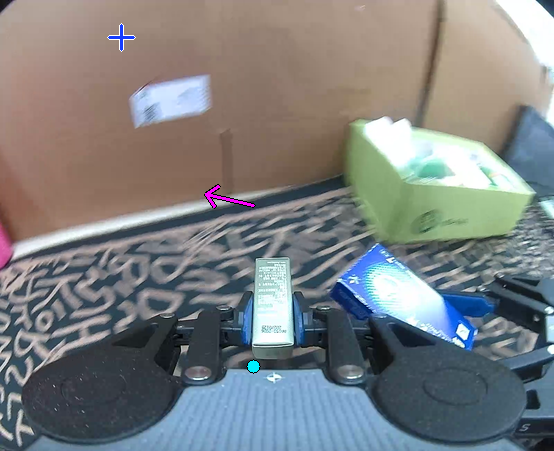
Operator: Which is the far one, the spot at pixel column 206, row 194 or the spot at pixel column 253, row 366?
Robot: The spot at pixel column 206, row 194, I'd say.
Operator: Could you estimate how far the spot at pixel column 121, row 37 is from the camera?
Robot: Around 0.165 m.
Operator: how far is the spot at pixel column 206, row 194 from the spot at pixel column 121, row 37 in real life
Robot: Estimated: 0.224 m.
